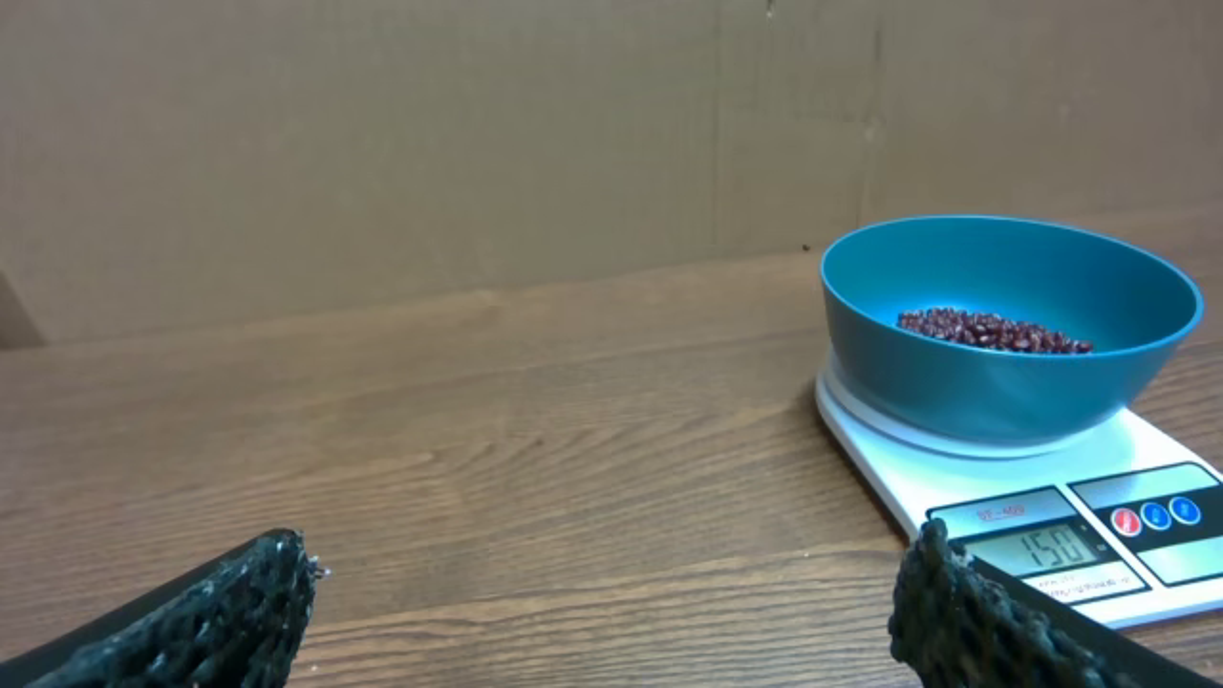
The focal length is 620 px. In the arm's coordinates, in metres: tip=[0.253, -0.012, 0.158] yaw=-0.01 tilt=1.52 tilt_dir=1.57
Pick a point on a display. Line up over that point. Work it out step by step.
Display: pixel (1038, 551)
Going straight down, the gripper lands: below the image
Gap right in the image: about 0.177 m
Gap up in the image: about 0.127 m
Image right, in the arm's axes = (cos(yaw), sin(yaw)) = (cos(-0.01), sin(-0.01)) = (1.000, -0.010)
Image up, in the arm's axes = (-sin(yaw), cos(yaw)) = (0.010, 1.000)
Move = gap right * image right + gap up * image up = 0.177 * (1.000, -0.010) + 0.127 * (0.010, 1.000) = (0.178, 0.125) m
New position = tip + move = (0.253, -0.012) + (0.178, 0.125) = (0.431, 0.113) m
Distance to move = sqrt(0.178^2 + 0.125^2) = 0.218 m
Lined up already (within 0.02 m)? 0.218 >= 0.02, so no
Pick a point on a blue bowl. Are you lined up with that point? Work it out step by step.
Blue bowl: pixel (1042, 274)
Going straight down, the gripper lands: below the image
Gap right in the image: about 0.250 m
Gap up in the image: about 0.278 m
Image right, in the arm's axes = (cos(yaw), sin(yaw)) = (cos(-0.01), sin(-0.01)) = (1.000, -0.010)
Image up, in the arm's axes = (-sin(yaw), cos(yaw)) = (0.010, 1.000)
Move = gap right * image right + gap up * image up = 0.250 * (1.000, -0.010) + 0.278 * (0.010, 1.000) = (0.253, 0.276) m
New position = tip + move = (0.253, -0.012) + (0.253, 0.276) = (0.506, 0.264) m
Distance to move = sqrt(0.253^2 + 0.276^2) = 0.374 m
Lined up (within 0.02 m)? 0.374 >= 0.02, so no
